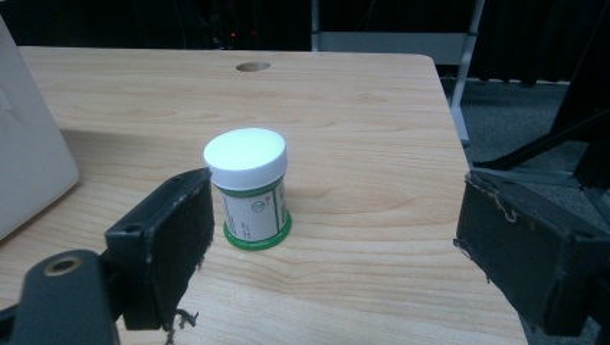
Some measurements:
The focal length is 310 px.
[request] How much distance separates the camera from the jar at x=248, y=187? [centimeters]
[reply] 14.2 centimeters
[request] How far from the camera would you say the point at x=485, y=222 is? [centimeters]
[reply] 8.2 centimeters
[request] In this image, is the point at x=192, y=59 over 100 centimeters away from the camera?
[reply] no
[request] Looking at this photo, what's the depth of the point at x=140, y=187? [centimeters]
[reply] 21.7 centimeters
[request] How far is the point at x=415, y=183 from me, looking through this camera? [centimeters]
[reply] 20.8 centimeters
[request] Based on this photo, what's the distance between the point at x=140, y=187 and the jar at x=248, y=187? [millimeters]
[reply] 117 millimeters
